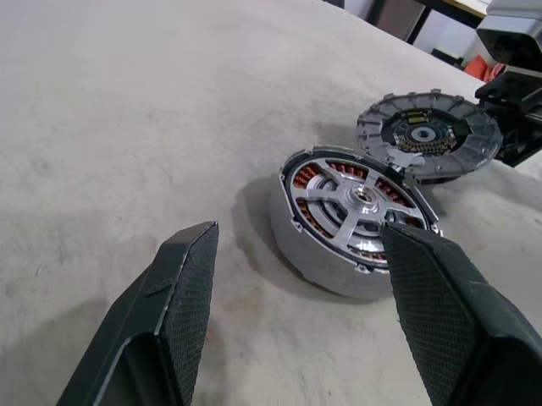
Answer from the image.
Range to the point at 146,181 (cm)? 17.5cm
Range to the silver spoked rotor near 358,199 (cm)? 16.4cm
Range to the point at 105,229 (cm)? 14.8cm
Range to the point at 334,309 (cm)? 15.4cm
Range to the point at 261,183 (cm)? 20.0cm
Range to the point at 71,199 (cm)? 15.4cm
